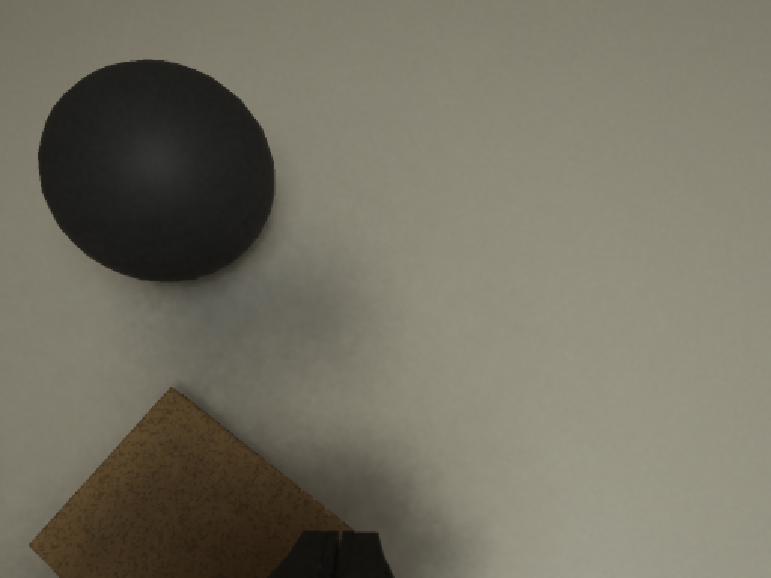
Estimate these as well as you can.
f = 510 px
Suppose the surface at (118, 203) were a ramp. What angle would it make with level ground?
approx. 50°
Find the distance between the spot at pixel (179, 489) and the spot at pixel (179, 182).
approx. 8 centimetres
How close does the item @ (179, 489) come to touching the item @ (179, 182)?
approx. 3 centimetres
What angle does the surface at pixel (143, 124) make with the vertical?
approx. 67°
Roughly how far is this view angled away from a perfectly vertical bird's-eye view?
approx. 27°
